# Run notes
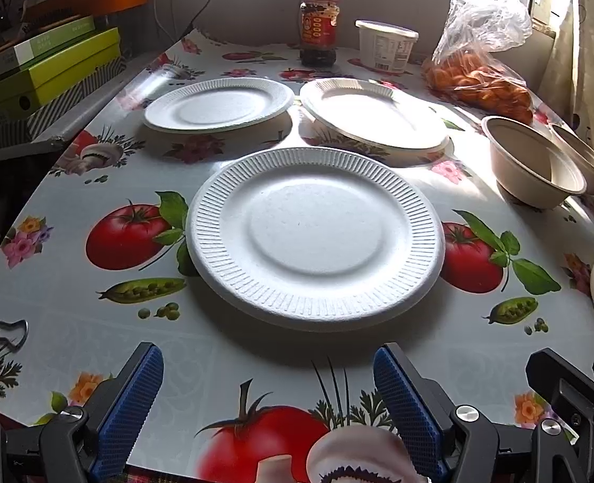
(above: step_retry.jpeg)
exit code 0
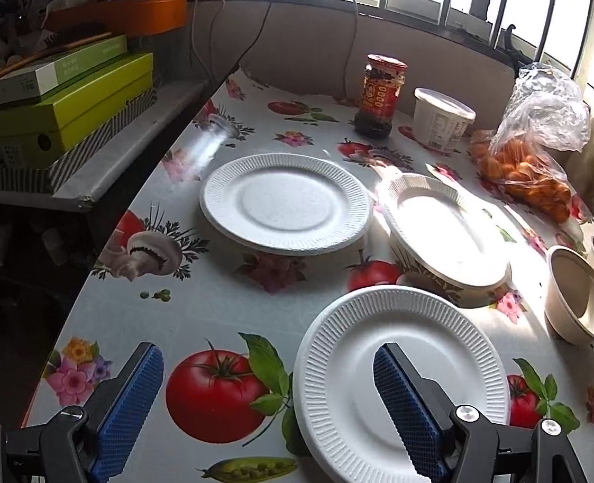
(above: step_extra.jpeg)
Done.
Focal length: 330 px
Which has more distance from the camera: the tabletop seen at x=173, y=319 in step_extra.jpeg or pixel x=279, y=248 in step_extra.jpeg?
pixel x=279, y=248 in step_extra.jpeg
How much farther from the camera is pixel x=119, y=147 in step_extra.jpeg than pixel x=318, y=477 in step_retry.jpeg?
11.6 inches
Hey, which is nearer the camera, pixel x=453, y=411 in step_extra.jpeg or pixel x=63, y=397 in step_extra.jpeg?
pixel x=453, y=411 in step_extra.jpeg
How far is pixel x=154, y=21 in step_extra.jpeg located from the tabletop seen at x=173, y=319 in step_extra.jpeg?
21.0 inches
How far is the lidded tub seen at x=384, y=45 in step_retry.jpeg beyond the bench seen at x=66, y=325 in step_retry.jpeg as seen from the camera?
13.0 inches
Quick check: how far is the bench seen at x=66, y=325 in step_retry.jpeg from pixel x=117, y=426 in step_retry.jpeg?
5.3 inches
